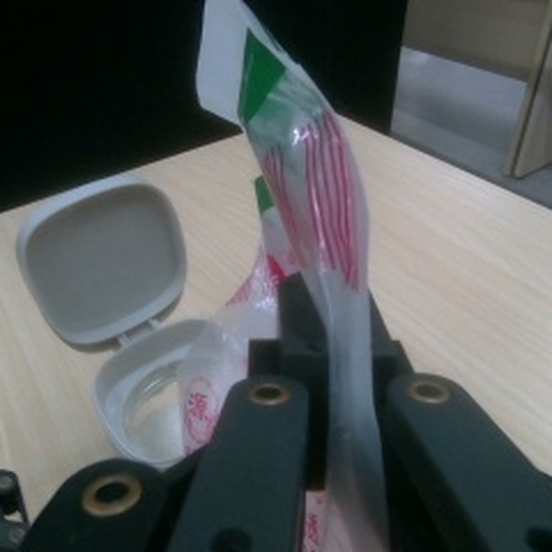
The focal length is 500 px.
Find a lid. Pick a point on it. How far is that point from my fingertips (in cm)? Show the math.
Where the fingertips would meet: at (310, 304), depth ~ 11.2 cm
Lid: at (100, 238), depth ~ 22.4 cm
Ahead = object depth - fingertip depth = 22.4 - 11.2 = 11.2 cm
Right of the fingertips ~ -8.5 cm
Down from the fingertips ~ -2.3 cm
Distance = sqrt(ahead**2 + right**2 + down**2) = sqrt(11.2**2 + (-8.5)**2 + (-2.3)**2) = 14.2 cm
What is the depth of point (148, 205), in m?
0.232
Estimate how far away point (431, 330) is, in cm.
38.6
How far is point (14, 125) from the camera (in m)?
0.785
